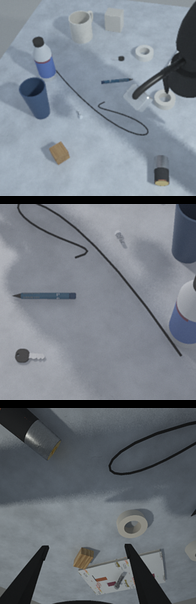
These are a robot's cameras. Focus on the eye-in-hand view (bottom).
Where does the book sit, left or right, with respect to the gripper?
right

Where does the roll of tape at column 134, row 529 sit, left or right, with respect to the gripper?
right

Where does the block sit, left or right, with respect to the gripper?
left

